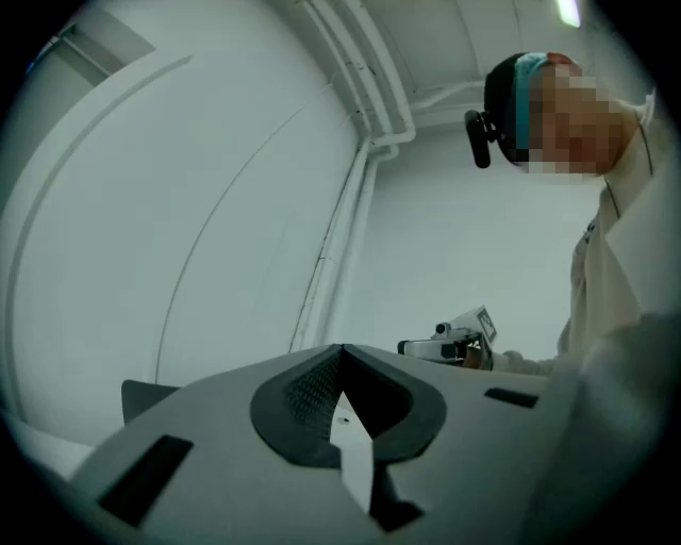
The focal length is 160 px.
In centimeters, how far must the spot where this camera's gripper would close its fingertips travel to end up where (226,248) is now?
49.8

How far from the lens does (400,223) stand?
118.8 cm

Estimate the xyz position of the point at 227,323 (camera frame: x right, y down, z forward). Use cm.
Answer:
(-36.8, 16.9, 43.6)

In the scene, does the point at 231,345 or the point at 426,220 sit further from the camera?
the point at 426,220

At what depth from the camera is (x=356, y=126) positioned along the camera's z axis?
1.08m

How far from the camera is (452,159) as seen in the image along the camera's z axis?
4.179 ft

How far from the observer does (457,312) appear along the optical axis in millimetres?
830

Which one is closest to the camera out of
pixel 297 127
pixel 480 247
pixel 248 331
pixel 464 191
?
pixel 248 331

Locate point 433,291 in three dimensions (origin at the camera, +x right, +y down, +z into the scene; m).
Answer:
(0.574, 0.131, 0.923)

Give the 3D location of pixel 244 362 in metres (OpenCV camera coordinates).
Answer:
(-0.353, 0.333, 0.478)

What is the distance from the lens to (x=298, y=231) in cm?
69.2

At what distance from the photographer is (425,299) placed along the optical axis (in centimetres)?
92.1

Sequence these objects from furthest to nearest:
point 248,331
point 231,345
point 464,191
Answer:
point 464,191 → point 248,331 → point 231,345

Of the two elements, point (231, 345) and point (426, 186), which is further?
point (426, 186)

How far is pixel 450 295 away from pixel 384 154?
51.49 inches

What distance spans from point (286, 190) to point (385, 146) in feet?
3.79

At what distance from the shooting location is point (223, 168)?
0.38 meters

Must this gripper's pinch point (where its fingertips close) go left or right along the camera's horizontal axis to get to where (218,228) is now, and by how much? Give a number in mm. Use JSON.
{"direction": "left", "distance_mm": 376}

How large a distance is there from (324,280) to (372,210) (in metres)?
0.88

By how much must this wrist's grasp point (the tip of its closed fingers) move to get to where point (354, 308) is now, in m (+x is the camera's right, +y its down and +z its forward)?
(0.076, 0.197, 0.927)

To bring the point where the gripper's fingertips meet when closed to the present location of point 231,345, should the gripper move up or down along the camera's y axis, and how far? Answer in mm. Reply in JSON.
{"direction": "down", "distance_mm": 197}

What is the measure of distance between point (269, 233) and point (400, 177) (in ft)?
4.64

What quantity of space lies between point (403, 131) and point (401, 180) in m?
0.45

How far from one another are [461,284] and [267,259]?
1.09m

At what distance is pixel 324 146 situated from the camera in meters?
0.78

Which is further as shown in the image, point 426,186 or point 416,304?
point 426,186

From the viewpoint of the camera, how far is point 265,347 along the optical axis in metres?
0.56
